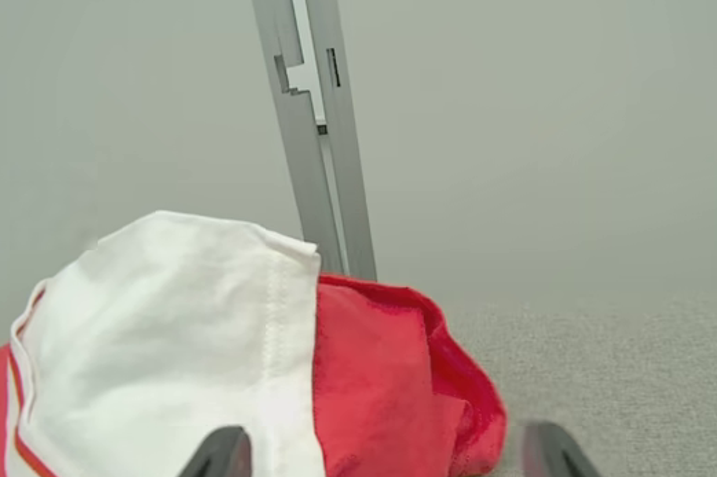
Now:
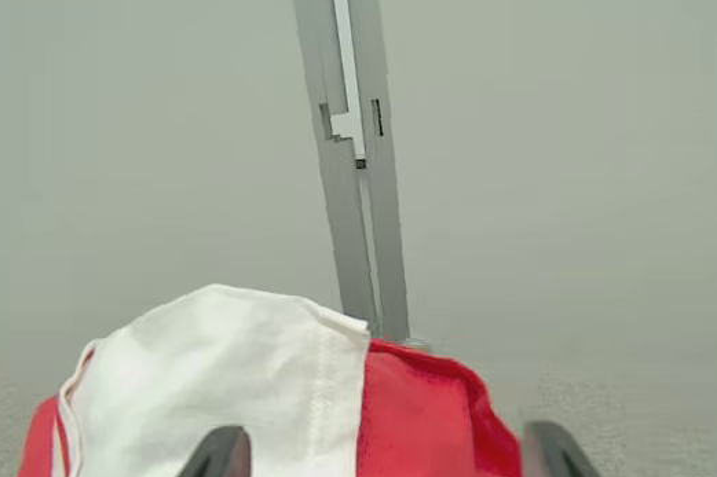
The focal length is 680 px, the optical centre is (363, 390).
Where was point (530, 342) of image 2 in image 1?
[499, 291]
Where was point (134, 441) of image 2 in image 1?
[84, 367]
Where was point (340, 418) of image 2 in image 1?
[294, 341]
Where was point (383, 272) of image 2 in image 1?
[349, 226]
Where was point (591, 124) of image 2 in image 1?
[548, 65]
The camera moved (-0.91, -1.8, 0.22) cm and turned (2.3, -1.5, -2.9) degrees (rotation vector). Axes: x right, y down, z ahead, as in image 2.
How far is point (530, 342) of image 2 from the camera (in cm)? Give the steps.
In image 1: (499, 291)
Lens distortion: small
Without the rotation = (499, 291) rotated by (-2.3, 1.5, 2.9) degrees = (521, 326)
Disparity in y = 326 - 342 = -16 px
Pixels from centre = 326 - 390 = -64 px
Depth = (focal length * move down - pixels from centre * move ahead) / disparity = (680 * (-1.8) - (-64) * 0.22) / (-16) = (-1224 - (-14.08)) / (-16) = -1209.92 / (-16) = 75.6 cm
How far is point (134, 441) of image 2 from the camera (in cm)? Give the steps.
In image 1: (84, 367)
Lens distortion: small
Without the rotation = (84, 367) rotated by (-2.3, 1.5, 2.9) degrees = (106, 381)
Disparity in y = 381 - 441 = -60 px
Pixels from centre = 381 - 390 = -9 px
Depth = (focal length * move down - pixels from centre * move ahead) / disparity = (680 * (-1.8) - (-9) * 0.22) / (-60) = (-1224 - (-1.98)) / (-60) = -1222.02 / (-60) = 20.4 cm
